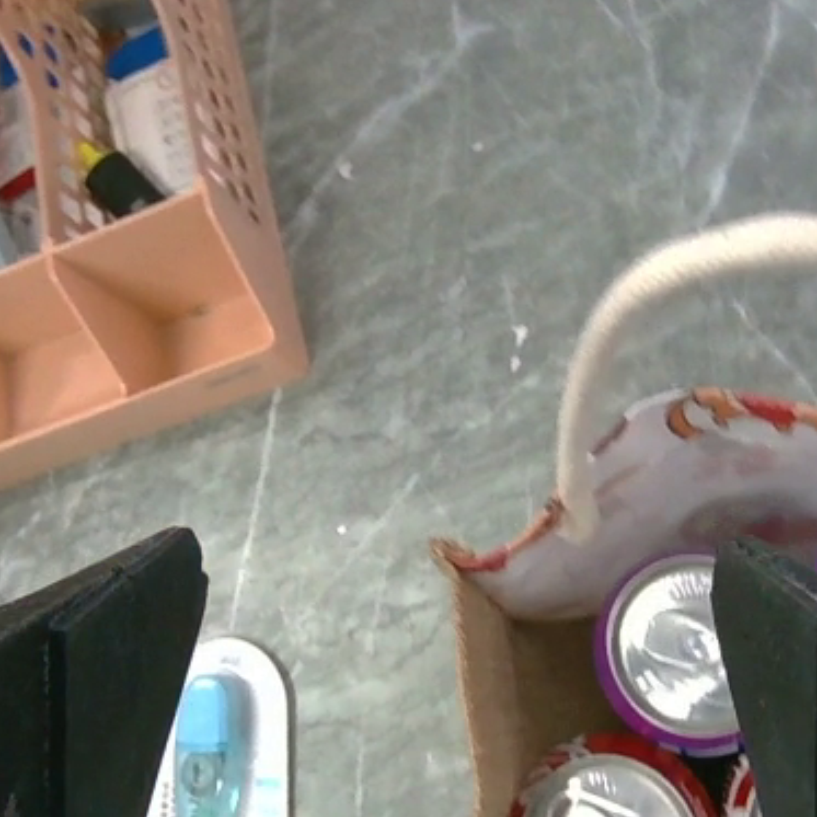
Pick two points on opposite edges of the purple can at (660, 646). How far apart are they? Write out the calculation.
True size ≈ 5.6 cm
Endpoints: (648, 565), (675, 749)
Size in pixels = √((675 - 648)² + (749 - 565)²) = 186 px
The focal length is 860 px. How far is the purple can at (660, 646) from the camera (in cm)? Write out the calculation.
Depth = focal length × true size / size in pixels = 860 × 5.6 / 186 = 25.9 cm
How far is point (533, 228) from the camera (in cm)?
44.6
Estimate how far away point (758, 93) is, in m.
0.438
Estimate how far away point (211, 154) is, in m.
0.424
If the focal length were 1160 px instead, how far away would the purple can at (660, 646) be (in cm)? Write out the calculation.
Depth = focal length × true size / size in pixels = 1160 × 5.6 / 186 = 34.9 cm
